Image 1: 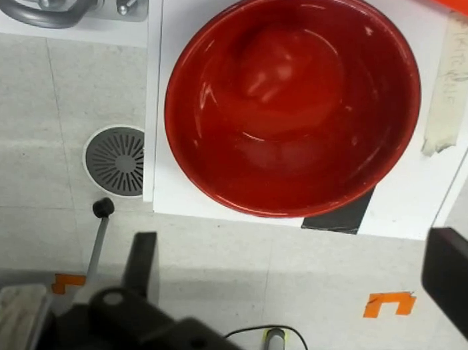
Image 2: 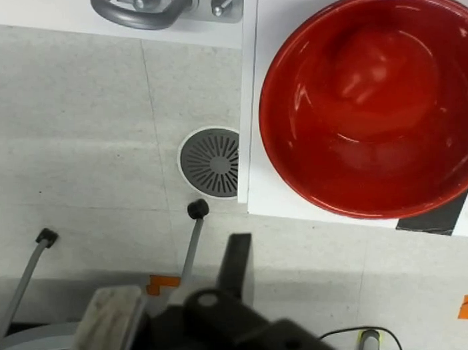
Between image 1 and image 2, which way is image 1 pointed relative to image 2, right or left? right
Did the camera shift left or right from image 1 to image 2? left
